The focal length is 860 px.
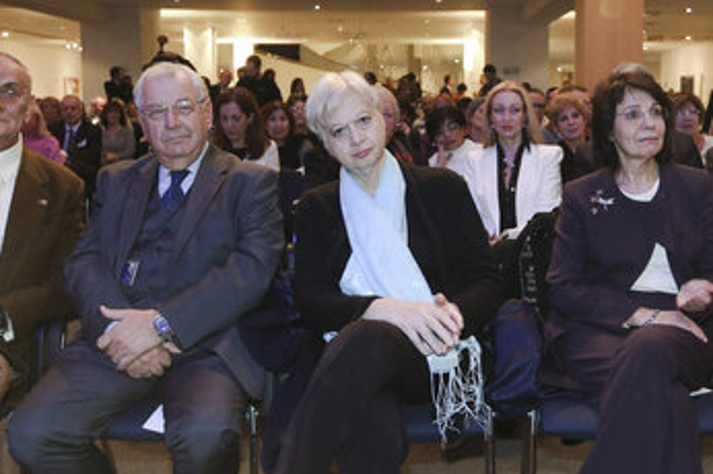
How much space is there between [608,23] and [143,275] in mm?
9885

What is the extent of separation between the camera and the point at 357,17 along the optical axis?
20.0 meters

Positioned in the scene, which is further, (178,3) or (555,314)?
(178,3)

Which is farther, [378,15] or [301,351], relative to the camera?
[378,15]

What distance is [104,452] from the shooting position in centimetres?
263

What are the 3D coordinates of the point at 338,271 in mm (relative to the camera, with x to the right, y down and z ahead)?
(-46, 98, 2516)

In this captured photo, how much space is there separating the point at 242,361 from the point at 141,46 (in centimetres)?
1721

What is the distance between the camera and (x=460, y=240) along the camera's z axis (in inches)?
99.0

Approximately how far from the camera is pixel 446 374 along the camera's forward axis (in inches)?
89.5

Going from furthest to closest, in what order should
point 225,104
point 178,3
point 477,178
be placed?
point 178,3 > point 225,104 > point 477,178

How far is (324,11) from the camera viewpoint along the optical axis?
62.2 feet

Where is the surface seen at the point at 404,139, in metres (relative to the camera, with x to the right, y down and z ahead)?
(0.44, -0.87, 7.60)

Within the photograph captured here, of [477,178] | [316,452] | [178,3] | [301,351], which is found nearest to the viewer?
[316,452]

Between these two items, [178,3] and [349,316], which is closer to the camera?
[349,316]

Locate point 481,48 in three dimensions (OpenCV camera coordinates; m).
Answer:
(3.07, -4.61, 20.73)

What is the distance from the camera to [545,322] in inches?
109

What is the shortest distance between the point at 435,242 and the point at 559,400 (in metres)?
0.56

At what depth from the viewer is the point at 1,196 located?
8.78ft

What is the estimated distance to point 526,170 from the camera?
4.24 meters

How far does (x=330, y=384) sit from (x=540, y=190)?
243cm

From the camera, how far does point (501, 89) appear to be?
4.37 metres

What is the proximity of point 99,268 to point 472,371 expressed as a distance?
1.13 meters

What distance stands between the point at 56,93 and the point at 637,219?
26.4 metres
